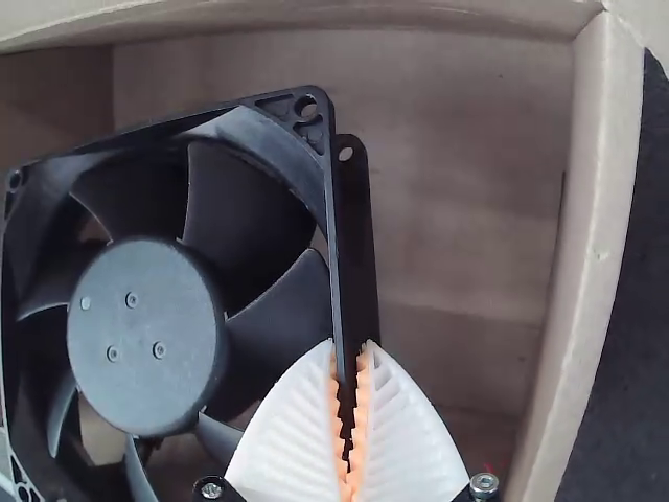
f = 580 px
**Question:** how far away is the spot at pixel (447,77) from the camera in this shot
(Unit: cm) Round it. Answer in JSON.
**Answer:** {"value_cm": 15}

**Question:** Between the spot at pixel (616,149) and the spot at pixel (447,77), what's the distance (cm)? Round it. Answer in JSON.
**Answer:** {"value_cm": 10}

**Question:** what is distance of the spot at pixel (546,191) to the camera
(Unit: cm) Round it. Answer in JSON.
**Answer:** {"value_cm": 16}

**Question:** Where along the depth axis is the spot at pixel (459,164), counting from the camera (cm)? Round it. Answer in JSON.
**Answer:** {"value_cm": 16}

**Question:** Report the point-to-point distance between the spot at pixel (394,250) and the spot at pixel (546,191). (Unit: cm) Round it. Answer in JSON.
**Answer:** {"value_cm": 5}

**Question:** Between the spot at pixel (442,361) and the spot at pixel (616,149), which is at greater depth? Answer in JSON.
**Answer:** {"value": "spot at pixel (442,361)"}

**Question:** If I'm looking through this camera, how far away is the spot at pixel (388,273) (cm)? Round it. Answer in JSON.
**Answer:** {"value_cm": 18}

